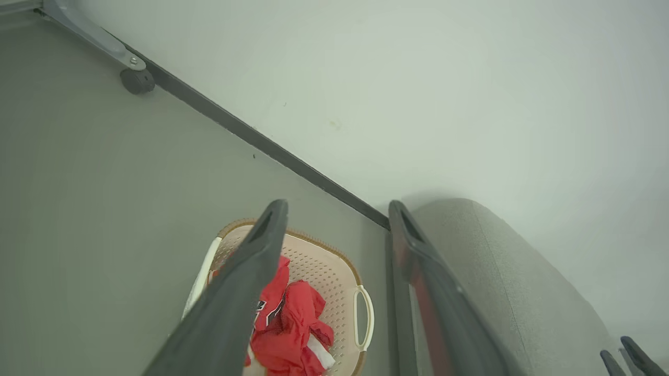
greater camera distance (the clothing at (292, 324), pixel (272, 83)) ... Pixel (272, 83)
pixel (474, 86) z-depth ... 55.4 centimetres
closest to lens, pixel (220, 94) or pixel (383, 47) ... Pixel (383, 47)
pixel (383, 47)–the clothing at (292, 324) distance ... 56.4 centimetres
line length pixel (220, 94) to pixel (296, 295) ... 52.9 centimetres
